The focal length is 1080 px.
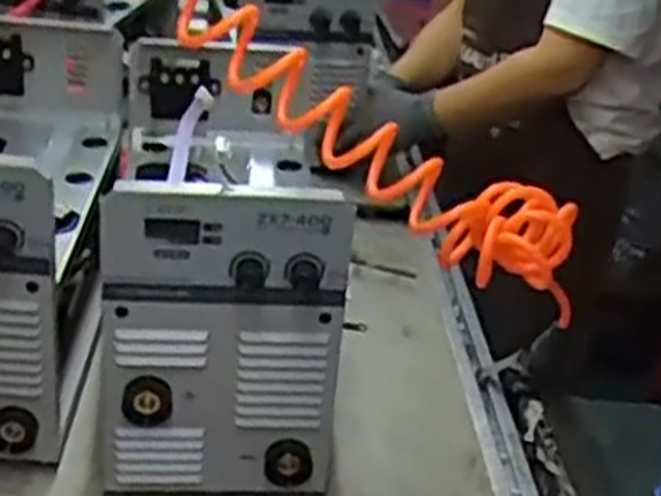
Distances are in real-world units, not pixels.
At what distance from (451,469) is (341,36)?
2.368 ft

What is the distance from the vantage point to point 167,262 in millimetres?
783

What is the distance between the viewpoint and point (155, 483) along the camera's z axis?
873mm

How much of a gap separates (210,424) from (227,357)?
0.063 meters

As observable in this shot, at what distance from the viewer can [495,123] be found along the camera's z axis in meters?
1.503

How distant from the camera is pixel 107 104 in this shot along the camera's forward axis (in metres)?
1.146

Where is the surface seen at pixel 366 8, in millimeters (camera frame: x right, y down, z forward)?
(49, -328, 1493)

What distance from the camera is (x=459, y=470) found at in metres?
0.985

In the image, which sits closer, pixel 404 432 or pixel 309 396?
pixel 309 396

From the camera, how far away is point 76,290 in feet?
3.237

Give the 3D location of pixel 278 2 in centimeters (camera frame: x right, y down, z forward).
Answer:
(-7.0, -33.1, 146.6)

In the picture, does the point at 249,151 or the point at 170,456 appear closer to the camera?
the point at 170,456

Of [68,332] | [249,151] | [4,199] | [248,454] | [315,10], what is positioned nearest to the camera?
[4,199]

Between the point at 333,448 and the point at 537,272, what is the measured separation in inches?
8.90

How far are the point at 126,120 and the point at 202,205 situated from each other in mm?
409

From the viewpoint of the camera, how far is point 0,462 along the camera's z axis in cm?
89.3

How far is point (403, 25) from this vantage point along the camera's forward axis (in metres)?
2.432

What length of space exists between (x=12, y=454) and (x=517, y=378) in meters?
0.481

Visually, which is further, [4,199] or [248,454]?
[248,454]

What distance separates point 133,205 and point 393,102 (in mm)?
819

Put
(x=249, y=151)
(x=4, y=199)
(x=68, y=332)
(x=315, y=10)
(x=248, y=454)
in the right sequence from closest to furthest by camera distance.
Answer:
1. (x=4, y=199)
2. (x=248, y=454)
3. (x=68, y=332)
4. (x=249, y=151)
5. (x=315, y=10)

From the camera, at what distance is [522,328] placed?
124.1 centimetres

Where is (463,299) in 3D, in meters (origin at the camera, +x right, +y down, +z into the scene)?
(0.151, 0.059, 1.229)
